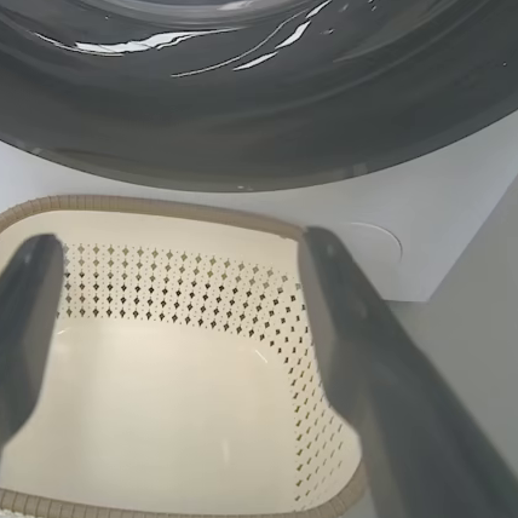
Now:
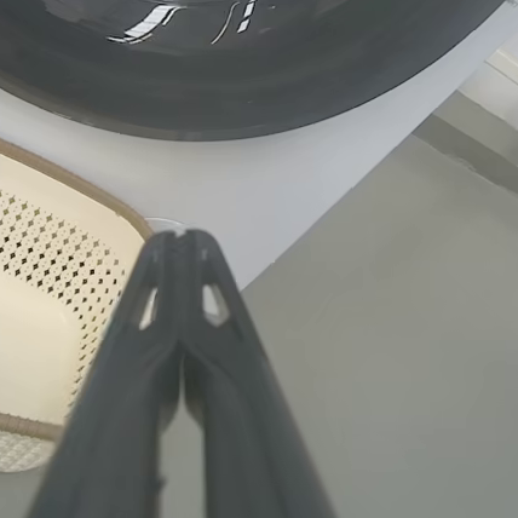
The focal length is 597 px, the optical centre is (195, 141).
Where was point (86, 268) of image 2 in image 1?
[268, 299]
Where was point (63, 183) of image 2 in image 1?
[219, 223]
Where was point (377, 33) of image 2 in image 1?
out of view
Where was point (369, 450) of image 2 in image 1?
out of view
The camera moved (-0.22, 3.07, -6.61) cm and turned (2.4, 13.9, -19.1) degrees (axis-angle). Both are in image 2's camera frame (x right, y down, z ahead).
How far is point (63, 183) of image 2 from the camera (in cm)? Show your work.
Match in image 1: (219, 223)
Lens distortion: small
With the camera's turn undone = (219, 223) rotated by (-2.4, -13.9, 19.1) degrees = (41, 230)
Parallax in y = 230 - 183 = 47 px
Pixels from centre = 230 - 141 = 89 px
Depth = (focal length * move down - pixels from centre * move ahead) / parallax = (597 * 3.07 - 89 * (-6.61)) / 47 = (1832.79 - (-588.29)) / 47 = 2421.08 / 47 = 51.5 cm
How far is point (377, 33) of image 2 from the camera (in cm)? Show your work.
Match in image 1: out of view, so can't triangulate
Depth by eye ≈ 37.5 cm
